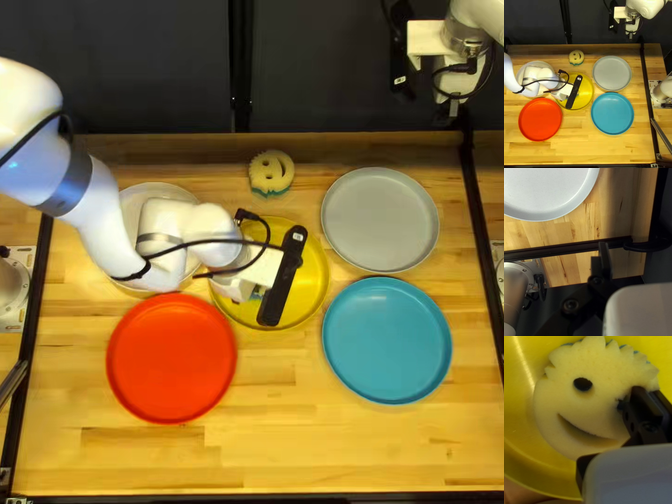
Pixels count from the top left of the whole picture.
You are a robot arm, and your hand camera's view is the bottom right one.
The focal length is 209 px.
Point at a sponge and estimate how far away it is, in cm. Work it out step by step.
Position in the image: (590, 406)
Opposite edges: (556, 450), (619, 345)
Span in pixels = sqrt((619 - 556)^2 + (450 - 345)^2) = 122 px
Real span: about 10.1 cm
Distance from the camera = focal length * real span / span in pixels = 209 * 10.1 / 122 = 17.3 cm
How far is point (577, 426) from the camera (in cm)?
17.4
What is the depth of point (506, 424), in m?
0.214
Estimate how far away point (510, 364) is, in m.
0.196
